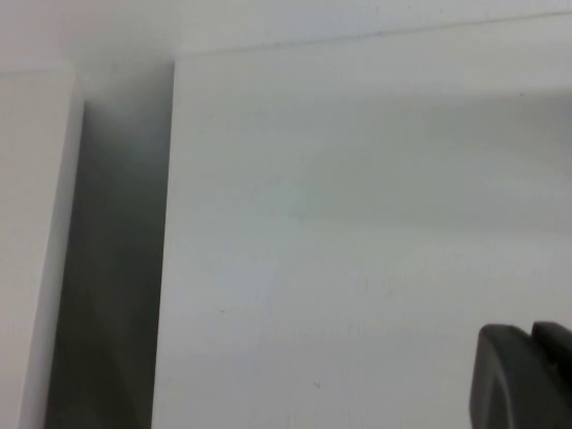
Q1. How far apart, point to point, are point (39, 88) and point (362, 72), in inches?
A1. approx. 11.4 inches

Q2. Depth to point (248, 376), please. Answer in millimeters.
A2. approx. 317 millimeters

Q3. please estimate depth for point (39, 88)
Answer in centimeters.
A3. approx. 56.2 centimeters

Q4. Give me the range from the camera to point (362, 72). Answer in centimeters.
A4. approx. 54.5 centimeters

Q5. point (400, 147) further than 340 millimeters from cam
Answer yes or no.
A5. yes

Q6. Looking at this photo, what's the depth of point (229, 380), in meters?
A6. approx. 0.316 meters

